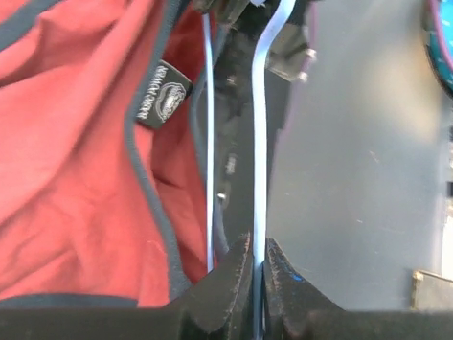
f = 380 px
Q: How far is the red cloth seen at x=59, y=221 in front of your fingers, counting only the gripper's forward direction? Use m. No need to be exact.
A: 0.06 m from the fingertips.
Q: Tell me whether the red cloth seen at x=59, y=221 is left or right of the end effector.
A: Left for the red cloth seen at x=59, y=221.
